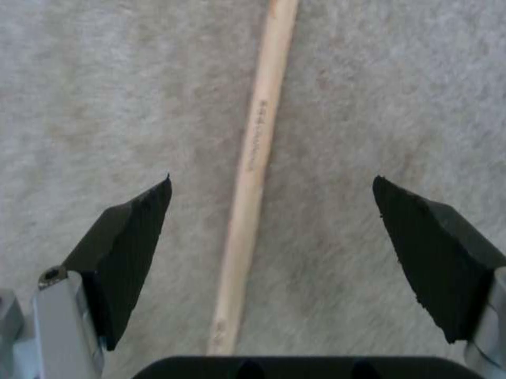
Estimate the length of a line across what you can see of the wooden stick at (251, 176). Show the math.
Actual size ~ 1.8 cm
Edge pixels: (237, 174), (264, 179)
Size in pixels = sqrt((264 - 237)**2 + (179 - 174)**2) = 27 px
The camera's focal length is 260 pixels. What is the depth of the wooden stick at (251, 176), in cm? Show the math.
Distance = focal length * actual size / size in pixels = 260 * 1.8 / 27 = 17.3 cm
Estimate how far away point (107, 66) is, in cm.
19.4
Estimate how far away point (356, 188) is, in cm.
15.9
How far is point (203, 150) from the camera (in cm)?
17.8
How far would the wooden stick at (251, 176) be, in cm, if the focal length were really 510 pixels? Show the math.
Distance = focal length * actual size / size in pixels = 510 * 1.8 / 27 = 34.0 cm
